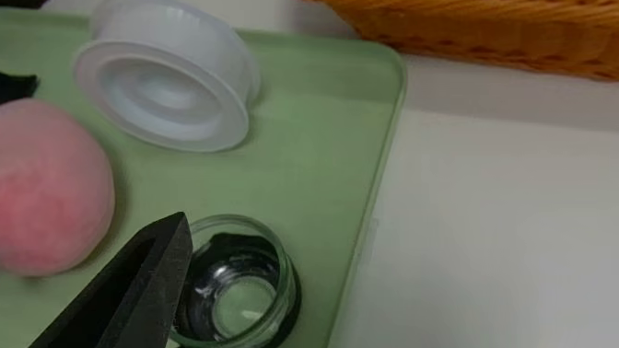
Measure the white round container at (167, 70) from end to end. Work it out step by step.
True size ≈ 9.1 cm
Endpoints: (89, 43), (249, 104)
Size in pixels = sqrt((249 - 89)^2 + (104 - 43)^2) = 171 px
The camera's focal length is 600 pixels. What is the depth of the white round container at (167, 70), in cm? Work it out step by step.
Distance = focal length * true size / size in pixels = 600 * 9.1 / 171 = 31.9 cm
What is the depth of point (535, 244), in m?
0.350
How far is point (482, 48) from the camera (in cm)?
39.1
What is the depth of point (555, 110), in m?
0.386
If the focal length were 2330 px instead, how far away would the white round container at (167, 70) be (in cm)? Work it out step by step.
Distance = focal length * true size / size in pixels = 2330 * 9.1 / 171 = 124.0 cm
